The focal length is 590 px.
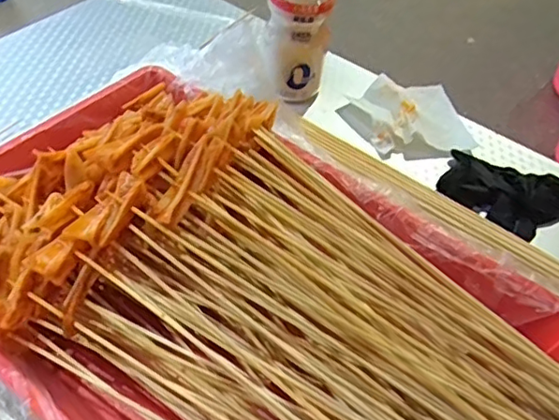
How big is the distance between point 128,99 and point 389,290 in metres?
0.272

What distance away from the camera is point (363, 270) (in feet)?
1.229

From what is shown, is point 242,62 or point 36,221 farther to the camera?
point 242,62

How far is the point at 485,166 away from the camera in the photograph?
543 millimetres

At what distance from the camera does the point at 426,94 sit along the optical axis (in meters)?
0.628

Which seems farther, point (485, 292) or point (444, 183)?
point (444, 183)

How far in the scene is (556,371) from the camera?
34.7 centimetres

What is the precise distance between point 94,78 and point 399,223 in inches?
14.56

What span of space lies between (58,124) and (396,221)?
27.1 cm

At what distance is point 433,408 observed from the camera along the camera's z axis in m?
0.360

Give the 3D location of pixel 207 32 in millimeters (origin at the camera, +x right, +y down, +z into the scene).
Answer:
(-85, -210, 692)

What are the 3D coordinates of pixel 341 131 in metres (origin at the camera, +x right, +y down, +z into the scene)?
(0.063, -0.080, 0.598)

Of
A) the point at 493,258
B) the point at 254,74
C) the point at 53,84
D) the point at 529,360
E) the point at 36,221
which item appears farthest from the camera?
the point at 53,84

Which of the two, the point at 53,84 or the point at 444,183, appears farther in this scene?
the point at 53,84

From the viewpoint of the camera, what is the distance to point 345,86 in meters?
0.650

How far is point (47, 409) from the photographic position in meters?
0.299

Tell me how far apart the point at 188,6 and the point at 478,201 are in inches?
17.11

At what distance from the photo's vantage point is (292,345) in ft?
1.234

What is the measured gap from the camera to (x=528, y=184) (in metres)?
0.510

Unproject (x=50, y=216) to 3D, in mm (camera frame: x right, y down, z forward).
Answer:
(-119, 3, 303)

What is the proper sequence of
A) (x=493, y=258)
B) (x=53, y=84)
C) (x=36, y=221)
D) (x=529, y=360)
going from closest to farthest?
(x=36, y=221), (x=529, y=360), (x=493, y=258), (x=53, y=84)

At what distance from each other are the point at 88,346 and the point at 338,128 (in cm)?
34.9

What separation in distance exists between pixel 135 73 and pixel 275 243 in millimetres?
217
